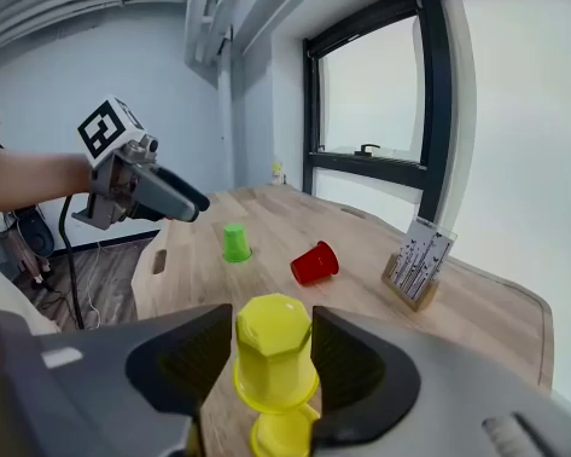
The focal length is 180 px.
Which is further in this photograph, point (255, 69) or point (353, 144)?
point (255, 69)

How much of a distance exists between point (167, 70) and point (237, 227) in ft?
7.299

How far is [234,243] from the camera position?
0.406 meters

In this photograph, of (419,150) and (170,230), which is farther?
(419,150)

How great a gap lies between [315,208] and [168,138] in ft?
6.142

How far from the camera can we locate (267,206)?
785mm

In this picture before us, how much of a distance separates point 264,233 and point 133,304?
1.312 metres

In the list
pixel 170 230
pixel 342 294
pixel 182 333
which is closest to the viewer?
pixel 182 333

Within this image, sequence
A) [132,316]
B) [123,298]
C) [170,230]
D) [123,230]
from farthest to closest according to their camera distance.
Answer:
1. [123,230]
2. [123,298]
3. [132,316]
4. [170,230]

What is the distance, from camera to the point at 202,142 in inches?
71.22

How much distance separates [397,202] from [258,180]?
1.103m

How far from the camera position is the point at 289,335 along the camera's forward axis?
109 millimetres

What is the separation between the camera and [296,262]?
348 millimetres

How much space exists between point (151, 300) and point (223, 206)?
566 millimetres

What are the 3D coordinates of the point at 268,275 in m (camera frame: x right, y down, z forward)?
(-0.035, 0.099, 0.381)

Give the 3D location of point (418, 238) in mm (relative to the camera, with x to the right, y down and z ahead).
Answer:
(242, 21, 294)

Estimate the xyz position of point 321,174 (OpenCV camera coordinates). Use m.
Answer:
(0.276, -0.402, 1.324)

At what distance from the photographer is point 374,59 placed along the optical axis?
689 millimetres

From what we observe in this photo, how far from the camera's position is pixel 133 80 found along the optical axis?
3.848ft

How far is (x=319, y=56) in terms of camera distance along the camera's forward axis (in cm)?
92.9

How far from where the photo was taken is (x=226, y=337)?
0.102 metres

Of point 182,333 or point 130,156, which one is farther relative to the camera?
point 130,156

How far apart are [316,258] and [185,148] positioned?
6.759 ft
